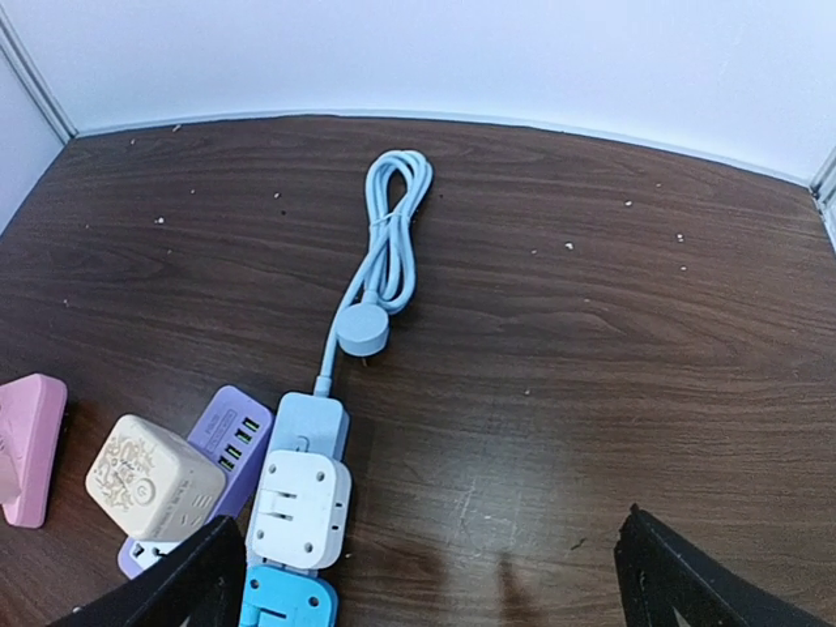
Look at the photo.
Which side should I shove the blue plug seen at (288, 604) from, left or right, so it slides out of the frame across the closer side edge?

Right

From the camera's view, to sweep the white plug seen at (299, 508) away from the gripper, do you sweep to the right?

No

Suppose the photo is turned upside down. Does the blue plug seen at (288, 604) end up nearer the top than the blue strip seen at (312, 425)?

Yes

